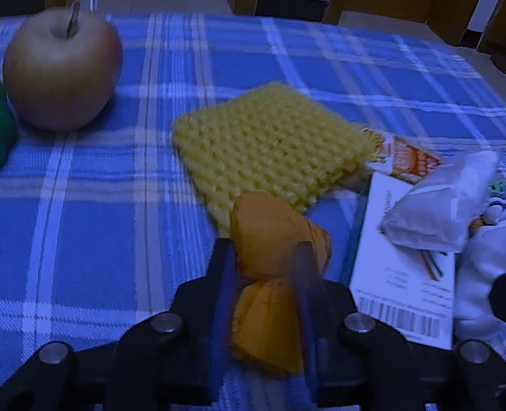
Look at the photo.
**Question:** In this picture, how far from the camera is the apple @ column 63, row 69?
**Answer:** The photo places the apple @ column 63, row 69 at a depth of 156 mm.

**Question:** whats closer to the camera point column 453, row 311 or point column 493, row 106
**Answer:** In this photo, of point column 453, row 311 and point column 493, row 106, the one closer to the camera is point column 453, row 311.

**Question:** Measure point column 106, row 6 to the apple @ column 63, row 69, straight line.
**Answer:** The segment joining point column 106, row 6 and the apple @ column 63, row 69 has a length of 1665 mm.

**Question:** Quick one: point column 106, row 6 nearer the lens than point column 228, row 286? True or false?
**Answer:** False

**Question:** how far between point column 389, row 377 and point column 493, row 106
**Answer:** The distance of point column 389, row 377 from point column 493, row 106 is about 350 mm.

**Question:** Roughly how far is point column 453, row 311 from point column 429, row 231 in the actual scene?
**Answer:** The 3D distance between point column 453, row 311 and point column 429, row 231 comes to 37 mm.

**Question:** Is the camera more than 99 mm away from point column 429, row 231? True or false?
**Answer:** True

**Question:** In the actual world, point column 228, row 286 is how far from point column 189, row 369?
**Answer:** Between point column 228, row 286 and point column 189, row 369, the distance is 34 mm.

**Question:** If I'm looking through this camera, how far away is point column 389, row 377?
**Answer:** From the lens, point column 389, row 377 is about 65 mm away.

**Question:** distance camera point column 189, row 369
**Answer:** Point column 189, row 369 has a depth from the camera of 74 mm.

